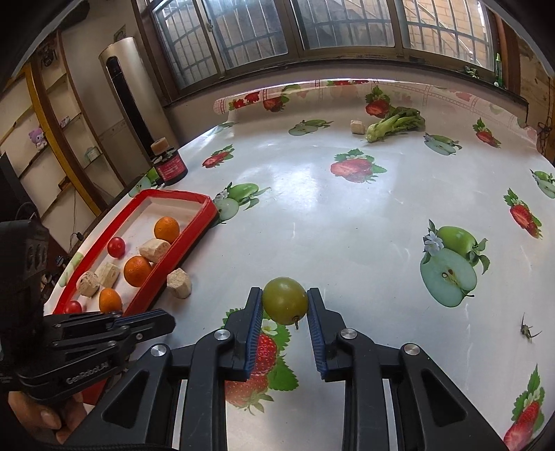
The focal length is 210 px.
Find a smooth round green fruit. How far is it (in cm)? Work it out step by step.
Pixel: (284, 299)
Endpoints: (274, 321), (295, 280)
Size in pixels = sqrt((295 - 274)^2 + (321 - 280)^2) = 46 px
Physical size: about 2.5 cm
Distance from the camera = focal length * physical size / size in pixels = 210 * 2.5 / 46 = 11.4 cm
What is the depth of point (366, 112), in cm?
38.7
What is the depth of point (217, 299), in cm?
18.0
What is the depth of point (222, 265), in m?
0.204
